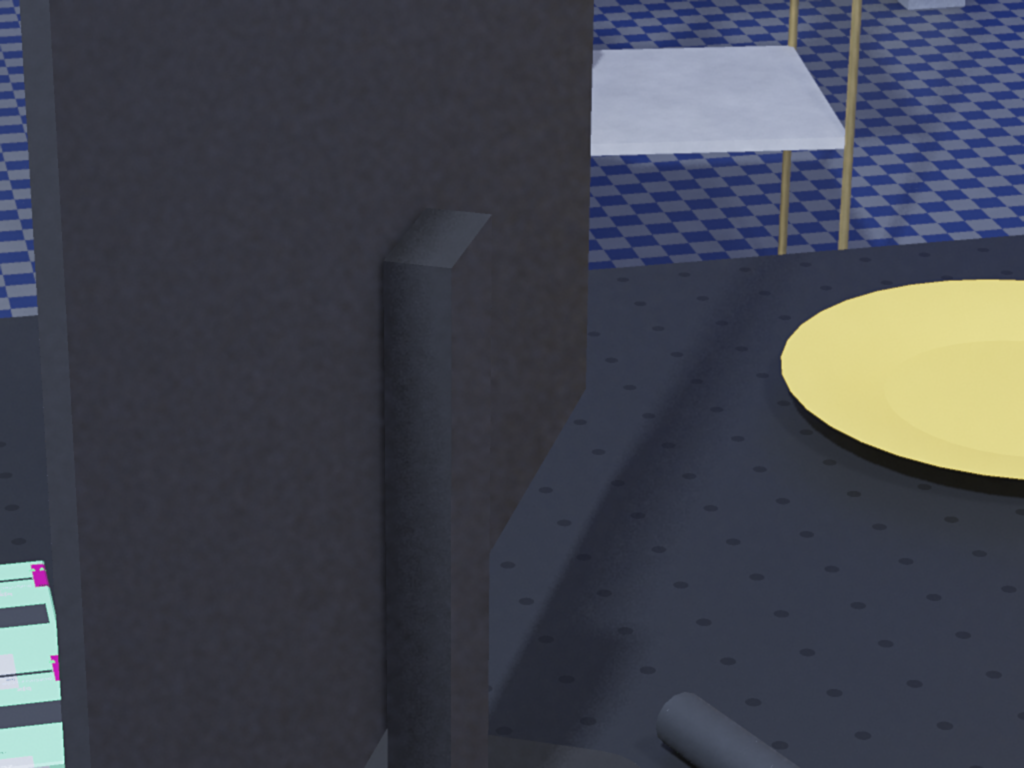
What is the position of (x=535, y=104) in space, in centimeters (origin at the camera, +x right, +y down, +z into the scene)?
(1.0, -11.8, 128.2)

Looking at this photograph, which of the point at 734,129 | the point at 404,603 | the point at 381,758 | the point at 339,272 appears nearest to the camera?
the point at 339,272

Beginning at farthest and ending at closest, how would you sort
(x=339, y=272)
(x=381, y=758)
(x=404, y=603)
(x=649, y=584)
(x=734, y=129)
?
(x=734, y=129) > (x=649, y=584) > (x=381, y=758) > (x=404, y=603) > (x=339, y=272)

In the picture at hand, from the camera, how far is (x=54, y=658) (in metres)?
1.186

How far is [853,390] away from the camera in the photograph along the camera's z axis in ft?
5.375

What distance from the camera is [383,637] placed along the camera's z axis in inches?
44.82

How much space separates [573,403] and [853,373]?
283 millimetres

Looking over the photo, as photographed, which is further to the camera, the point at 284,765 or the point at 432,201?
the point at 432,201

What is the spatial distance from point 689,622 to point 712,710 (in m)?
0.127

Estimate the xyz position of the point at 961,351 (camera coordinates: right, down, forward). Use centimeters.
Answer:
(25.1, -1.8, 170.2)

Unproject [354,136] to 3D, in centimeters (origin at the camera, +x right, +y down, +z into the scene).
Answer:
(-5.3, -8.4, 102.9)

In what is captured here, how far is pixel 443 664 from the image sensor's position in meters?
1.135

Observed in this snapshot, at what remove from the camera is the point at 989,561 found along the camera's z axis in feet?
4.849

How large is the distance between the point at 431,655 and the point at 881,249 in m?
0.784

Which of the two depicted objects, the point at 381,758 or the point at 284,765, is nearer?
the point at 284,765

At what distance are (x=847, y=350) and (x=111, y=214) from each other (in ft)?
3.002

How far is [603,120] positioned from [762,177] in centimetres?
72.0

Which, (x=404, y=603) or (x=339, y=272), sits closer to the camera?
(x=339, y=272)

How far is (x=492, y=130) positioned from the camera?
3.985 ft

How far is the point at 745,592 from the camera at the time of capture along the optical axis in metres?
1.446

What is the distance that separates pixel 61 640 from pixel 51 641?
1.216 ft

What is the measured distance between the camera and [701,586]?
1.451 metres

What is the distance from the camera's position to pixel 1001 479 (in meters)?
1.562
